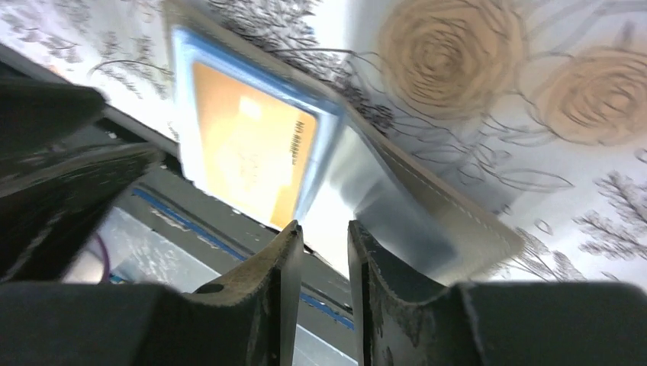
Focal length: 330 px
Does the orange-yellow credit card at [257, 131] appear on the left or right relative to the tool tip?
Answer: left
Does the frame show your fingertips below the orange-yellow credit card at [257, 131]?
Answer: yes
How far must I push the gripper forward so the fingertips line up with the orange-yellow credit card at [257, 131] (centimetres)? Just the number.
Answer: 2.6
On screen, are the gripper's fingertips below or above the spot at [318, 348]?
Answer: above
